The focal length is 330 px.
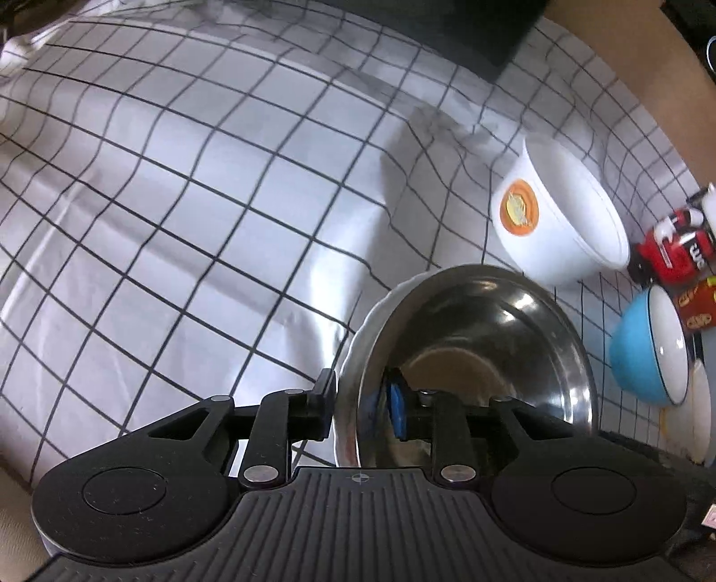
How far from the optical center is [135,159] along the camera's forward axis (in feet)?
0.60

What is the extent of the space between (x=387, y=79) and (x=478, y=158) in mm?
125

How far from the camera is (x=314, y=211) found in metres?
0.20

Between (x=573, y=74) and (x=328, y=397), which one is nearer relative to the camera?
(x=328, y=397)

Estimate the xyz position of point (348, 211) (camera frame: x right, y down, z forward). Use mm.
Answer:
(-6, -51, 202)

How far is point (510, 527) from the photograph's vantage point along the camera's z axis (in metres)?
0.04

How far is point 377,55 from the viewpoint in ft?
0.96

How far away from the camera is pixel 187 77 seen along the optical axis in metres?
0.19

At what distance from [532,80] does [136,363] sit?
44.3cm

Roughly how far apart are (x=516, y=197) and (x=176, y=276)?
251 millimetres

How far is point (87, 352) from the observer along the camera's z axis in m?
0.14

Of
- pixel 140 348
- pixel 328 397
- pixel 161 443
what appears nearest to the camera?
pixel 161 443

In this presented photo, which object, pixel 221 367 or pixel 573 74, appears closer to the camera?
pixel 221 367

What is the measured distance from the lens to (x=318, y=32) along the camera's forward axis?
27.0 centimetres

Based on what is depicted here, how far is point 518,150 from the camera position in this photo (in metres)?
0.31

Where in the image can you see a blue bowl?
[645, 358]

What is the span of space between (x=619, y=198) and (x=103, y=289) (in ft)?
1.87

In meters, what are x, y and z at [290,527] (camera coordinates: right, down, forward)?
(-0.011, 0.039, 0.045)

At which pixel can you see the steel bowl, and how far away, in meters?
(483, 358), 0.191 meters

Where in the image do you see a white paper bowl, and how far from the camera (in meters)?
[560, 224], 0.203 meters
